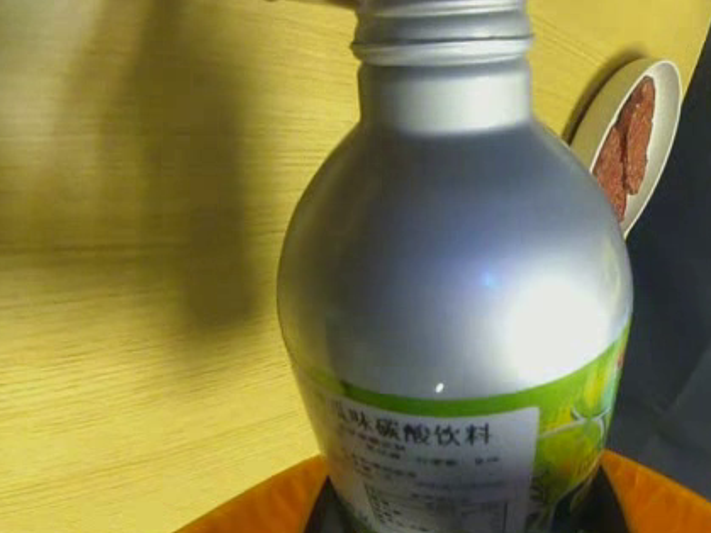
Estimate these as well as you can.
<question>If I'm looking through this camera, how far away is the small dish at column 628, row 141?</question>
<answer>Approx. 44.2 cm.</answer>
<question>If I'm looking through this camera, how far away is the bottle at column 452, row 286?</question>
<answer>Approx. 7.6 cm.</answer>
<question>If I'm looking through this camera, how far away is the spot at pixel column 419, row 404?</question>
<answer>Approx. 8.3 cm.</answer>
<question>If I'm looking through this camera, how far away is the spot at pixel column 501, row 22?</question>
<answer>Approx. 7.3 cm.</answer>
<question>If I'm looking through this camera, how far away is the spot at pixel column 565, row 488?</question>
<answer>Approx. 10.0 cm.</answer>
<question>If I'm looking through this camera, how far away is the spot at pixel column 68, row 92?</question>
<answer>Approx. 17.4 cm.</answer>
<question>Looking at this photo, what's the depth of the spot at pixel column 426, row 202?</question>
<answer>Approx. 7.8 cm.</answer>
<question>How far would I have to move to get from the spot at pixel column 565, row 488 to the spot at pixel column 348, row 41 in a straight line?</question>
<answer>Approx. 22.6 cm.</answer>
